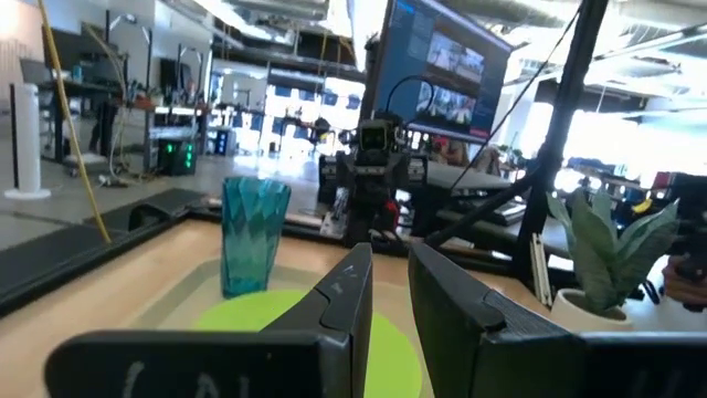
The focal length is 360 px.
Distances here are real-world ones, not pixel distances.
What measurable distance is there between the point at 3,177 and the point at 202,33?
3157 mm

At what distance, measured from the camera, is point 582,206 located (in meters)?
0.485

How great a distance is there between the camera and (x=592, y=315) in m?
0.478

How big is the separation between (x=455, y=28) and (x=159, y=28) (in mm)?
5003

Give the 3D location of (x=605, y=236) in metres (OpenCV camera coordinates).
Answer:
(0.338, 0.045, 0.478)

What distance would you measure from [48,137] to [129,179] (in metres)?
0.936

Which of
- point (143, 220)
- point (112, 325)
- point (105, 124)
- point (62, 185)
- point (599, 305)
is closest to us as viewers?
point (112, 325)

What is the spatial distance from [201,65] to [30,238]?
143.58 inches

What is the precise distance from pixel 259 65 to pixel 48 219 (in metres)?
3.734

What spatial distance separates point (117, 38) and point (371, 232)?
5115 mm

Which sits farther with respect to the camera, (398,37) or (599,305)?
(398,37)

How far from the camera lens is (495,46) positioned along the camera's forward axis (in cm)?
132.4

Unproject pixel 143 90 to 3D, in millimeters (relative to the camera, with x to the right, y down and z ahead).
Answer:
(-2646, -1394, 4386)

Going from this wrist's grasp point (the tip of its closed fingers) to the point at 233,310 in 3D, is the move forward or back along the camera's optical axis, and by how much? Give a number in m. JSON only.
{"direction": "forward", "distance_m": 0.323}

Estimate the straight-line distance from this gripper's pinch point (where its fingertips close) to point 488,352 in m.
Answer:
0.057

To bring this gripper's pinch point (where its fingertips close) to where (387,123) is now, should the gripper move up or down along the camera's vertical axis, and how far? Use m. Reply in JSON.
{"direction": "up", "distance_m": 0.162}

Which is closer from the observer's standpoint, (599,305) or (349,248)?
(599,305)

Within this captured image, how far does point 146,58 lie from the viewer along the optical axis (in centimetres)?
457.2

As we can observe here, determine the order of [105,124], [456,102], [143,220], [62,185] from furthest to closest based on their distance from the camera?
[105,124] → [62,185] → [456,102] → [143,220]

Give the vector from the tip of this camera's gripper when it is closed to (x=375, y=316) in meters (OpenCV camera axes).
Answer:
(0.014, 0.129, 0.353)

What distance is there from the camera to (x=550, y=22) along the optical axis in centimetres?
382.2

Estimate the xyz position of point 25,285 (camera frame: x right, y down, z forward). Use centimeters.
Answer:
(-37.4, 9.4, 40.0)

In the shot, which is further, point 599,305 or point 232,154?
point 232,154

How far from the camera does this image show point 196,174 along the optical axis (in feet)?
15.411

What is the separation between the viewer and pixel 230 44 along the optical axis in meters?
5.419

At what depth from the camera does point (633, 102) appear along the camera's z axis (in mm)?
4857

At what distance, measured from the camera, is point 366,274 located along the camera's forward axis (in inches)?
3.31
